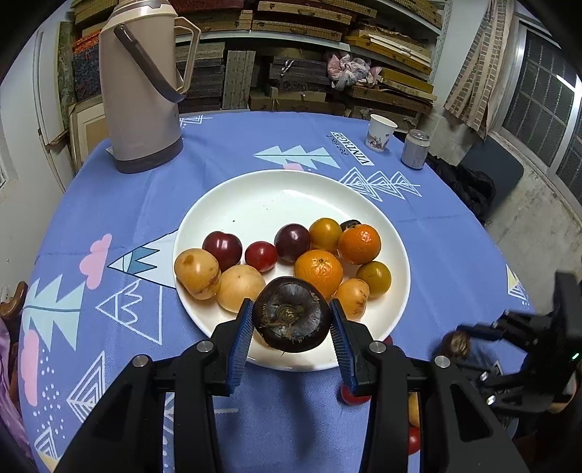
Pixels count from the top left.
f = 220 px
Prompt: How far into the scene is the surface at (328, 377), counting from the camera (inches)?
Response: approx. 7.0 in

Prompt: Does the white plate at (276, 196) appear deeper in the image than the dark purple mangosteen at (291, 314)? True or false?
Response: true

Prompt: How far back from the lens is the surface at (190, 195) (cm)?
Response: approx. 30.5 cm

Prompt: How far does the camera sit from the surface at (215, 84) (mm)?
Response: approx. 988 mm

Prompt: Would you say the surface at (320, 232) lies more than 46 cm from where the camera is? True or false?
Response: false

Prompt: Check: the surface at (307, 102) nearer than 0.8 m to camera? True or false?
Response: false

